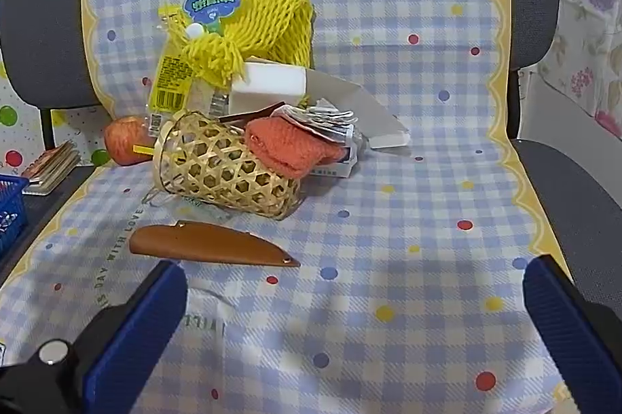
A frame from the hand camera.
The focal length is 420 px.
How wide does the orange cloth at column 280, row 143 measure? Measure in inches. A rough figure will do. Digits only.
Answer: 2
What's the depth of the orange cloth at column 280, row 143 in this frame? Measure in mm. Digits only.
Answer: 361
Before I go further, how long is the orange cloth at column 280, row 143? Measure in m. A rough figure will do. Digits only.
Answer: 0.07
